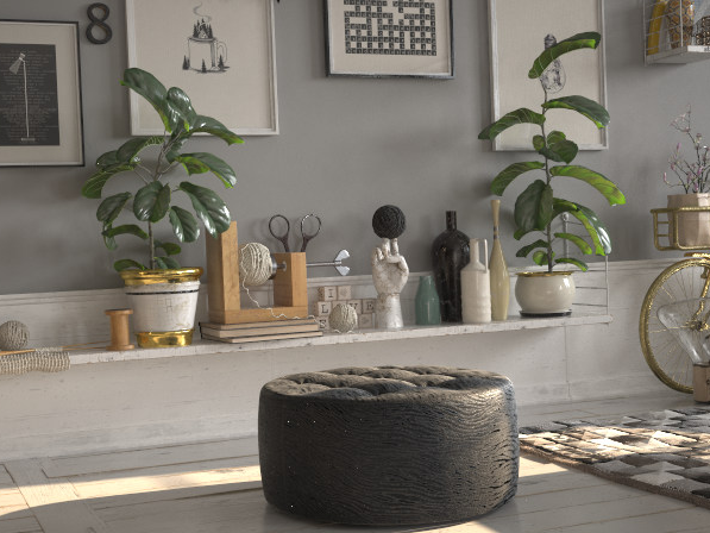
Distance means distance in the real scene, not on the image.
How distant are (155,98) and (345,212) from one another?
41.0 inches

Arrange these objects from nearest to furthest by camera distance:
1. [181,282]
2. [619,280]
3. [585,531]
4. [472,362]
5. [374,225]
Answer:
[585,531], [181,282], [374,225], [472,362], [619,280]

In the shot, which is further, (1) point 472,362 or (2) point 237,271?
(1) point 472,362

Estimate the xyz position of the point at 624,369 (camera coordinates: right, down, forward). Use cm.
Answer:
(121, 46, 484)

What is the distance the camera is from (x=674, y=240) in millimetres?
4635

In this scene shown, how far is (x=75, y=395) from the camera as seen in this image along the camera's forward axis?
12.5ft

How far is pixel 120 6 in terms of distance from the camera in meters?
3.86

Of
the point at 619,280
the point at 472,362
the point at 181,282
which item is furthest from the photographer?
the point at 619,280

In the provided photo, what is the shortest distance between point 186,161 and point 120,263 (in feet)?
1.52

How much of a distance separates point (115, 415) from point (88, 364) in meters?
0.22

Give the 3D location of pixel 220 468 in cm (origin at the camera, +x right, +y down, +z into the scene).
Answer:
(-45, 67, 348)

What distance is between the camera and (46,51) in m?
3.73

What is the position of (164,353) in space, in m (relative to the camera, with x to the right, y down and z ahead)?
(-0.66, 0.31, 3.63)

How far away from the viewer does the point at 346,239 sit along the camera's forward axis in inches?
168

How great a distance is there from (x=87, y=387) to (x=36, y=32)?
1302 millimetres

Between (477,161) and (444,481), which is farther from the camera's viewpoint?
(477,161)

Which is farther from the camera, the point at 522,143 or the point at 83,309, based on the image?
the point at 522,143

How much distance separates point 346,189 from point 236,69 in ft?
2.15

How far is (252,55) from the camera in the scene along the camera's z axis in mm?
4059

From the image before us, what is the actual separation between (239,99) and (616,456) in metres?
1.89

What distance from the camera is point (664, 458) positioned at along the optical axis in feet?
11.0

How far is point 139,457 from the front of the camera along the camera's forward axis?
12.1 ft

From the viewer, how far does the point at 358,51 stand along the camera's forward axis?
167 inches
